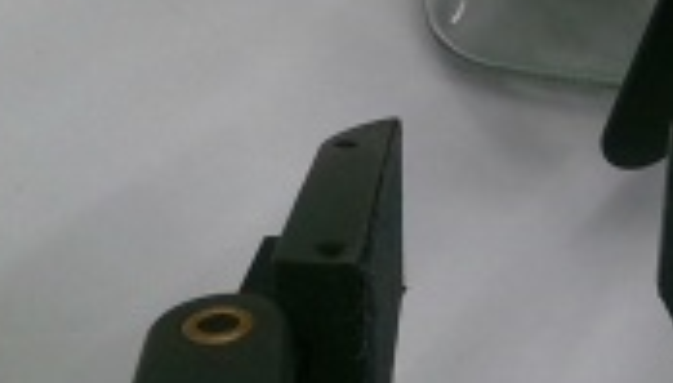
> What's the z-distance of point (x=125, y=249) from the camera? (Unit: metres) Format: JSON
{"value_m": 0.163}
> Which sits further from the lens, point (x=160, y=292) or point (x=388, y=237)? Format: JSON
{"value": "point (x=160, y=292)"}
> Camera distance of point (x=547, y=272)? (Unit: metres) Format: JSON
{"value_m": 0.174}
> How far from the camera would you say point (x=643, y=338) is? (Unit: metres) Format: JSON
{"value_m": 0.170}
